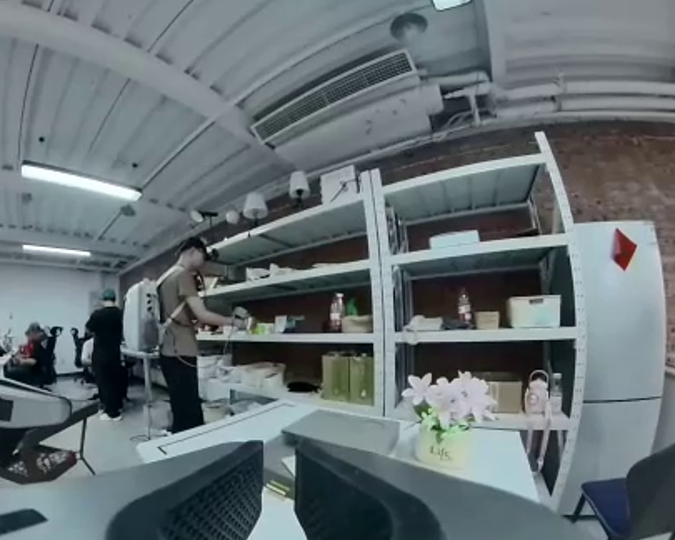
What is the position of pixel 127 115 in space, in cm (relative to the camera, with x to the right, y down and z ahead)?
(-162.2, -139.6, 155.3)

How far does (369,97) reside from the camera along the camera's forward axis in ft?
5.65

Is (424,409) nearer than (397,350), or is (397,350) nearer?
(424,409)

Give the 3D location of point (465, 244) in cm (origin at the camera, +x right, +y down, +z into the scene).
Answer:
(64.4, -14.2, 127.4)

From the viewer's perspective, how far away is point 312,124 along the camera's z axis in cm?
191.2

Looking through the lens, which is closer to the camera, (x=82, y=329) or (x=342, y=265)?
(x=342, y=265)

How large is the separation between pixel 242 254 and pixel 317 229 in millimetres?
900

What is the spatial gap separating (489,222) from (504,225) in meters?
0.11

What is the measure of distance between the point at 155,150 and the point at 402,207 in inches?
91.52

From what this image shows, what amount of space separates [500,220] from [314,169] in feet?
5.29

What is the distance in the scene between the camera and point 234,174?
274.8 cm

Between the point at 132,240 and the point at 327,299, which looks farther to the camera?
the point at 132,240

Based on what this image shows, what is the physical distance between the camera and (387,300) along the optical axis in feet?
4.58

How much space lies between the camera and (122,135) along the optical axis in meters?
1.72

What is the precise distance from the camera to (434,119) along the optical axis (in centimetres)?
199.5

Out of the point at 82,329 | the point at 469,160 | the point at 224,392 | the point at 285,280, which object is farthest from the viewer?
the point at 82,329

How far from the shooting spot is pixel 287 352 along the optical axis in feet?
7.66

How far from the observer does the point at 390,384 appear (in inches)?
50.84

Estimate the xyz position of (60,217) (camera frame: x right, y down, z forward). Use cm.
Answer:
(-405.5, -106.5, 247.5)

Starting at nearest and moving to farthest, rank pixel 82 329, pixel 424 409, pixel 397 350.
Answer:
pixel 424 409 → pixel 397 350 → pixel 82 329

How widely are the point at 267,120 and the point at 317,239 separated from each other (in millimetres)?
1047

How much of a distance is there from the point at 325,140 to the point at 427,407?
2073 mm

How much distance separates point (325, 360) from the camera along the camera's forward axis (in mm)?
1492
